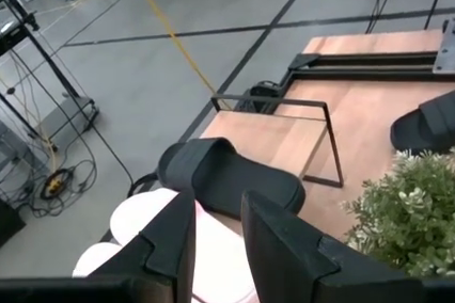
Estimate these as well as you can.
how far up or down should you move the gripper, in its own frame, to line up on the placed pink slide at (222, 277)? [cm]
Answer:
Go 20.1 cm down.
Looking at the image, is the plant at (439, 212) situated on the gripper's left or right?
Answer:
My answer: right.
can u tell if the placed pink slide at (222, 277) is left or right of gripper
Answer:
I'd say right.
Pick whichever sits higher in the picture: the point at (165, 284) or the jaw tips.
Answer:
In the picture, the jaw tips appear higher than the point at (165, 284).
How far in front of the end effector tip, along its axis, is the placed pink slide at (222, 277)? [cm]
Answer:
19.2 cm more.
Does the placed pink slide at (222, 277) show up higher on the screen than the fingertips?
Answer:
No.
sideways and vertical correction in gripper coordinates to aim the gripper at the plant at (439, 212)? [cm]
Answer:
Go 21.9 cm right and 11.1 cm down.
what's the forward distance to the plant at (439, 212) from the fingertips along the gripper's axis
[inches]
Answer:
6.8 in in the pointing direction.
